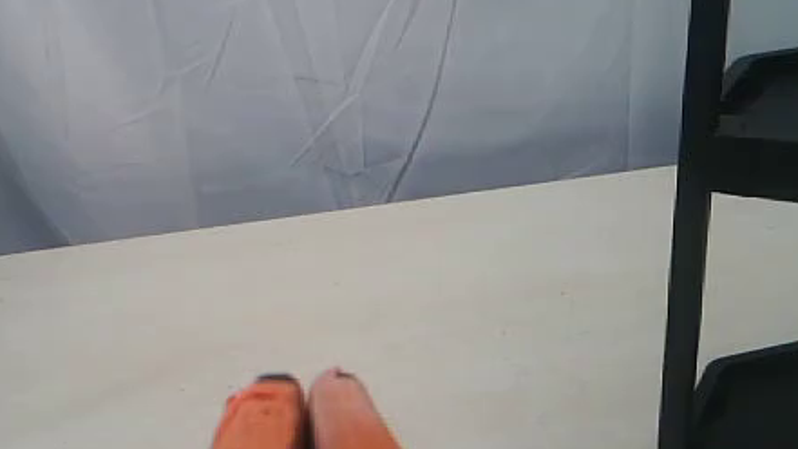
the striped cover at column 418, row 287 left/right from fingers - Can't see any striped cover
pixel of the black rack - column 697, row 165
